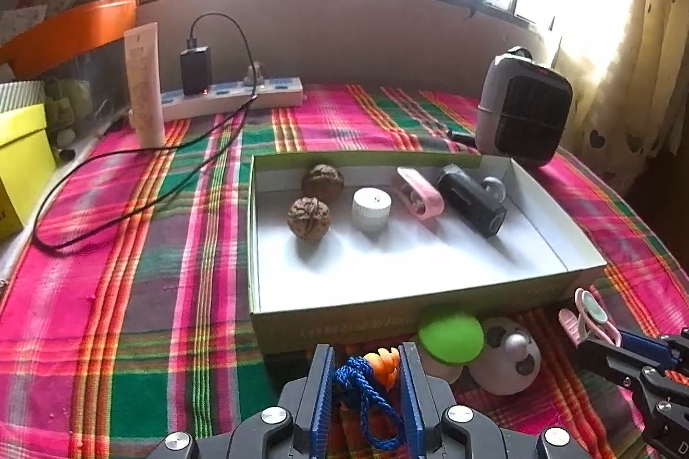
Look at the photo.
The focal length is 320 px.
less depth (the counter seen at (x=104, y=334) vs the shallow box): counter
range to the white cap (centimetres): 21.7
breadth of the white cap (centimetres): 2.7
